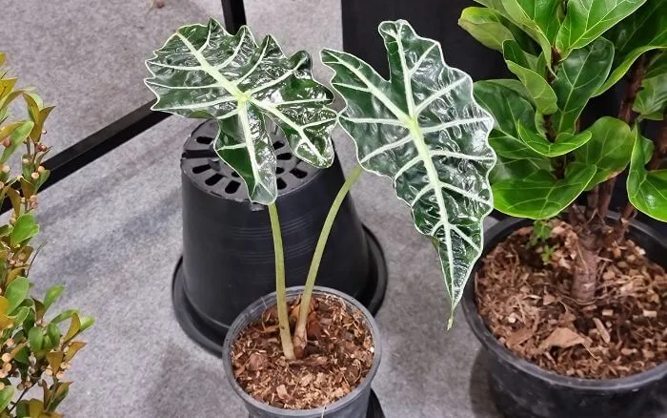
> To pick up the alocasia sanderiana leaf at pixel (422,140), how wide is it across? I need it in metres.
0.111 metres.
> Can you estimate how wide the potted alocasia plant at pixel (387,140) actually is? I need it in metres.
0.288 metres.
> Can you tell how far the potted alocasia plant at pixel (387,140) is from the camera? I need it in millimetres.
943 millimetres.
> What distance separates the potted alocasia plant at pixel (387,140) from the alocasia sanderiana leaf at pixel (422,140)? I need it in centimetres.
2.9 centimetres.
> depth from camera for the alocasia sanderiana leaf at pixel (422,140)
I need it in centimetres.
94.3 centimetres.
